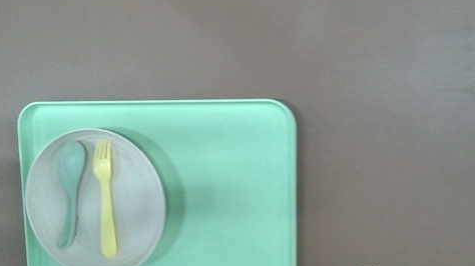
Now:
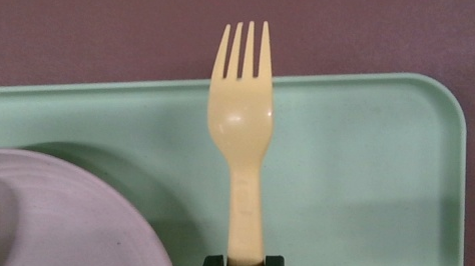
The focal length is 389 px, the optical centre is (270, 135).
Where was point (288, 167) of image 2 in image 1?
[218, 143]
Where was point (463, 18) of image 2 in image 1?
[303, 73]
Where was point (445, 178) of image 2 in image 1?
[293, 151]
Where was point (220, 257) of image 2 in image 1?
on the gripper
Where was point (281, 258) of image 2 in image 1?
on the gripper
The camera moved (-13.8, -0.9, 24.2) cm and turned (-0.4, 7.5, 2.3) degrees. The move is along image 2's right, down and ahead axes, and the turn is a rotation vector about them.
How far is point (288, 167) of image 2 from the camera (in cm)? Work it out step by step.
Match in image 1: (218, 143)
Lens distortion: small
Without the rotation = (218, 143) rotated by (0.4, -7.5, -2.3) degrees = (165, 144)
Shift in x = 165 − 288 = -123 px
Pixels from centre = 165 − 270 = -105 px
Depth = (focal length × move right − pixels from centre × move ahead) / shift = (389 × (-13.8) − (-105) × 24.2) / (-123) = (-5368.2 − (-2541)) / (-123) = -2827.2 / (-123) = 23.0 cm
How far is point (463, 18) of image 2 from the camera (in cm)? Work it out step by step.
Match in image 1: (303, 73)
Lens distortion: small
Without the rotation = (303, 73) rotated by (0.4, -7.5, -2.3) degrees = (249, 70)
Shift in x = 249 − 463 = -214 px
Pixels from centre = 249 − 270 = -21 px
Depth = (focal length × move right − pixels from centre × move ahead) / shift = (389 × (-13.8) − (-21) × 24.2) / (-214) = (-5368.2 − (-508.2)) / (-214) = -4860 / (-214) = 22.7 cm
